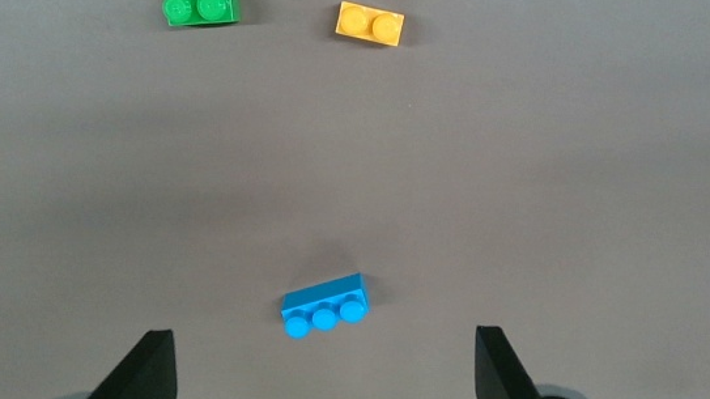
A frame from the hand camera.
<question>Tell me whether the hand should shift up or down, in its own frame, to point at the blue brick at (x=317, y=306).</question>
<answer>In gripper coordinates, the vertical direction toward the blue brick at (x=317, y=306) is down.</answer>
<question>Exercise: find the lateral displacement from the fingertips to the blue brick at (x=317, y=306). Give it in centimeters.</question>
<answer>Probably 3.8 centimeters to the left.</answer>
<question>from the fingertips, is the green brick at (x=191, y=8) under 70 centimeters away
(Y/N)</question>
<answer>Y</answer>
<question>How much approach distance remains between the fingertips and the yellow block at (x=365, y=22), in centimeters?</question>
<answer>Still 33.7 centimeters.</answer>
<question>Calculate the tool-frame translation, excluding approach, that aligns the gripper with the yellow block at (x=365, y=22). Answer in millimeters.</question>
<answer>Move 15 millimeters to the right and 151 millimeters up.</answer>
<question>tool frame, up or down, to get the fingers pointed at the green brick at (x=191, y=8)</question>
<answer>For pointing at the green brick at (x=191, y=8), the required vertical shift in the gripper frame is up.</answer>
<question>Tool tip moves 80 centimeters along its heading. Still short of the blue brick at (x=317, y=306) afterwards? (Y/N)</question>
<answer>N</answer>
